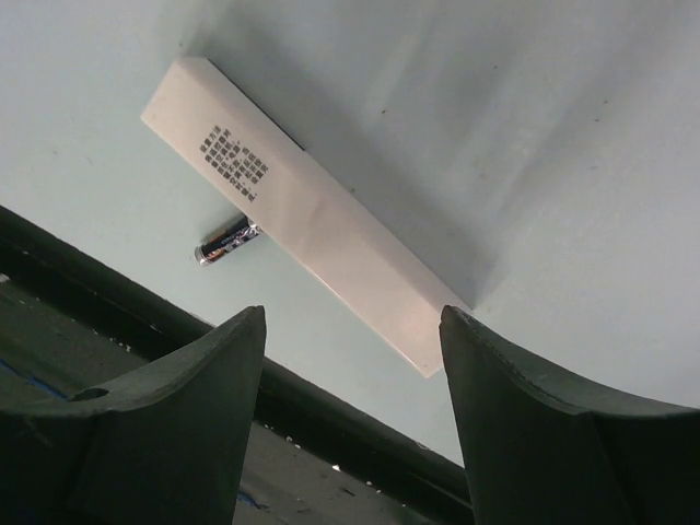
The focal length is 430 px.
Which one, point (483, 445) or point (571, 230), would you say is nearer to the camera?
point (483, 445)

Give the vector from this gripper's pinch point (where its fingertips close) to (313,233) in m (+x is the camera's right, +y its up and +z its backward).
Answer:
(-0.014, 0.029, -0.009)

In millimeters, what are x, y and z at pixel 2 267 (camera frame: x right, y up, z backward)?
(-192, -1, -231)

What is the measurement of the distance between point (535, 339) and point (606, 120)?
0.299ft

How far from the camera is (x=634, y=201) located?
155 millimetres

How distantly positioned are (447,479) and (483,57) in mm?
207

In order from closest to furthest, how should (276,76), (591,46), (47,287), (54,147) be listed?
(591,46), (276,76), (54,147), (47,287)

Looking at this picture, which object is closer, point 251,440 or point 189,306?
point 189,306

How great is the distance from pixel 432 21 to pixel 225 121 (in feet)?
0.261

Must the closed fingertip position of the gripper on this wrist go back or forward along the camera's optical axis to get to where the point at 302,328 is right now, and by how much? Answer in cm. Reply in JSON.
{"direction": "forward", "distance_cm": 5.8}

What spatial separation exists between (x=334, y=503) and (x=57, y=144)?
238 millimetres

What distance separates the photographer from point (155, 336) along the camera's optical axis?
0.775ft

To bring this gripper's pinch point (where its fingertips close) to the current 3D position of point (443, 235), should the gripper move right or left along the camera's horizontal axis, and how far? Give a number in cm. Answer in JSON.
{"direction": "right", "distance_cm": 3.7}

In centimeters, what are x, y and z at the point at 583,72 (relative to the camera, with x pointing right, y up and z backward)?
(7.7, 6.5, -14.3)

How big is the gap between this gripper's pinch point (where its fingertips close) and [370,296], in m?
0.017

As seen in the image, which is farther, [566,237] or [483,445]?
[566,237]

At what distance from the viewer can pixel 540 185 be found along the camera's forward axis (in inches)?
6.29

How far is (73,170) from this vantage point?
199mm

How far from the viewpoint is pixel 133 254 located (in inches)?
8.29

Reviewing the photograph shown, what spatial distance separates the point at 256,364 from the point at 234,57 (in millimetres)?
116

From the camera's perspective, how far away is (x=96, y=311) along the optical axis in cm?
23.4

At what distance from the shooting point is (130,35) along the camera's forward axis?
0.553 feet

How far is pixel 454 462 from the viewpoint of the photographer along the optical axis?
222 mm

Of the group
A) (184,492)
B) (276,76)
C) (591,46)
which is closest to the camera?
(184,492)

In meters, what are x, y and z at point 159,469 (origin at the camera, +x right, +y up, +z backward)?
(-0.032, -0.034, -0.070)

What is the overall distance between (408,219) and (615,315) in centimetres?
9.3

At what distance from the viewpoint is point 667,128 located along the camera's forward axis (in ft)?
0.473
